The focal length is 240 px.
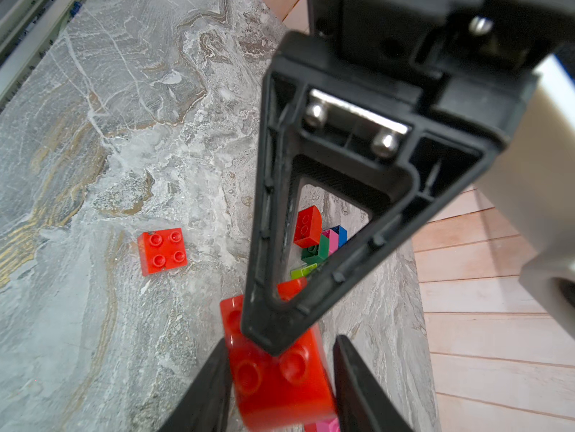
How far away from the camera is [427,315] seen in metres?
0.56

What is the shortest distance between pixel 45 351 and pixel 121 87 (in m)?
0.21

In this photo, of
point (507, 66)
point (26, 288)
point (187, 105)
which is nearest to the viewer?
point (507, 66)

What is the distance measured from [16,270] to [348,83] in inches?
8.74

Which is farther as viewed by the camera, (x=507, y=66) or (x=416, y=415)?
(x=416, y=415)

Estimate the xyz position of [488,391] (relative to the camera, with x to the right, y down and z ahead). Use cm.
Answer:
(37.4, 30.5, 45.5)

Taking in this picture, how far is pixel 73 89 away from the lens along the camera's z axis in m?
0.20

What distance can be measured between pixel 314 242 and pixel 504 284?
0.45m

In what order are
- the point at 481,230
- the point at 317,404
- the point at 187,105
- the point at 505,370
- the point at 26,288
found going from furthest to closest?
1. the point at 481,230
2. the point at 505,370
3. the point at 187,105
4. the point at 26,288
5. the point at 317,404

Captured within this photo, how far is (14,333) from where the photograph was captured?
148 millimetres

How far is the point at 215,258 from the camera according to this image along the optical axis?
24.7 centimetres

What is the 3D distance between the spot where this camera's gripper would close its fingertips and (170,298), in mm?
154

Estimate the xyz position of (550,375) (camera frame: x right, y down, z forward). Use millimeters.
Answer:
(442, 250, 412)

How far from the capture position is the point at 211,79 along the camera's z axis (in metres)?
0.31

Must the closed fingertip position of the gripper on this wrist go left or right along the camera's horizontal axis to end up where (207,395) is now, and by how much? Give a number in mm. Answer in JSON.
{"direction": "left", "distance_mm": 22}

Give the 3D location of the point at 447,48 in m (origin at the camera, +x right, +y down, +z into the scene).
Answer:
(0.041, -0.039, 0.061)

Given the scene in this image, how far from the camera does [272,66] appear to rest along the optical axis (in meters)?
0.07

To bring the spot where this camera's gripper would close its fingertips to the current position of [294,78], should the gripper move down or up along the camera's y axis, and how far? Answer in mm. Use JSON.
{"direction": "up", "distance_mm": 86}

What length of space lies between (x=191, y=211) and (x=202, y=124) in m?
0.10

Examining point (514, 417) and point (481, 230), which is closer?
point (514, 417)

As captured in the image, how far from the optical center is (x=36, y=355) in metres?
0.15

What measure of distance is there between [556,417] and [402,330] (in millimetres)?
244

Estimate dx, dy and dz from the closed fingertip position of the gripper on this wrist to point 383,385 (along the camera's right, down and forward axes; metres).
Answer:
(0.148, 0.193, 0.279)

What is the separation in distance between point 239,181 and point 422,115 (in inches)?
9.80

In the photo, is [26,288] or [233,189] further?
[233,189]

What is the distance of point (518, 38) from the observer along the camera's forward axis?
53 millimetres

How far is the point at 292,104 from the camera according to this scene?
0.07 metres
